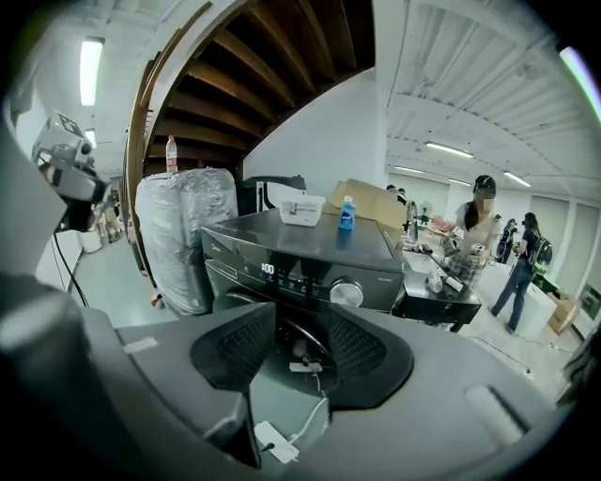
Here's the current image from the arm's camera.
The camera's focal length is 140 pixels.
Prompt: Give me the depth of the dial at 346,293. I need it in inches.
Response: 9.7 in

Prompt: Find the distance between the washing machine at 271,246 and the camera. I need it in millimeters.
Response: 307 mm

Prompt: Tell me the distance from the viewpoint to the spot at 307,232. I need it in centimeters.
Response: 42.7 cm

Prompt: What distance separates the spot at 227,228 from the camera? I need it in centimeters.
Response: 41.9 cm

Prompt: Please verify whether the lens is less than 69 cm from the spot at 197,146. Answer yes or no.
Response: no

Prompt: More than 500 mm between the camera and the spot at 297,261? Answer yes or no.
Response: no

